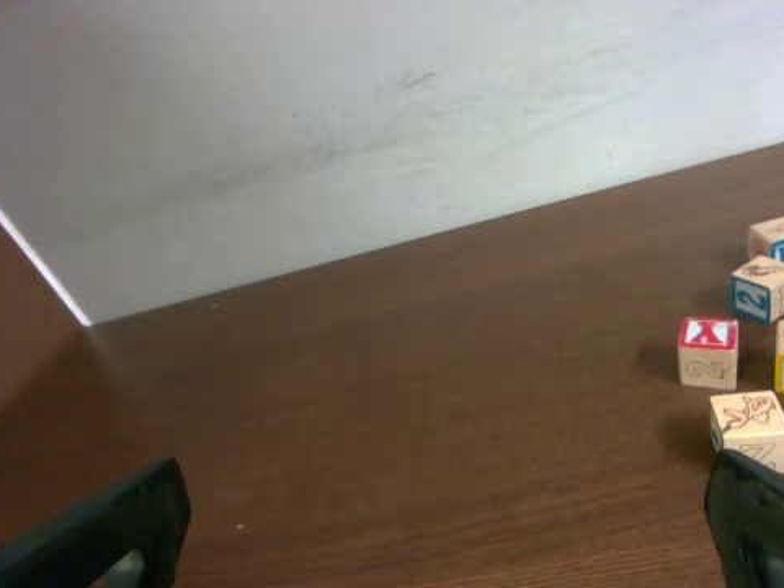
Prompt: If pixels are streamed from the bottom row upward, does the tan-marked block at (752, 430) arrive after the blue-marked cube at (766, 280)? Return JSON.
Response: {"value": "no"}

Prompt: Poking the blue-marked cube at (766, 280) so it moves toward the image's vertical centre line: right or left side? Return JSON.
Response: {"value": "right"}

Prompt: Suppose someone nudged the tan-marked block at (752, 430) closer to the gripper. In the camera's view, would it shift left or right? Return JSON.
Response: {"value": "left"}

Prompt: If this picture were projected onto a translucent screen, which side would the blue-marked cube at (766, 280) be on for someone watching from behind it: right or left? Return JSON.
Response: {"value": "left"}

